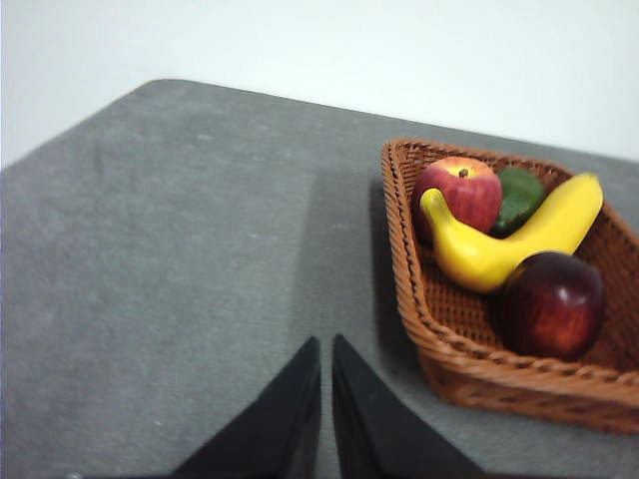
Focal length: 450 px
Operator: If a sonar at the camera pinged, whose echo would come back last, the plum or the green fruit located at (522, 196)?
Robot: the green fruit
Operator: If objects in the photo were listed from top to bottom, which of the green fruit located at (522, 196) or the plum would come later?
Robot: the plum
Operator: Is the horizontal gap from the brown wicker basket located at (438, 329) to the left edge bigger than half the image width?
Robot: yes
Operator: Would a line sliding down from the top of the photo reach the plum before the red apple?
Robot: no
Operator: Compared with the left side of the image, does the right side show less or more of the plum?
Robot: more
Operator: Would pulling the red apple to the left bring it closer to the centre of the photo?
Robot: yes
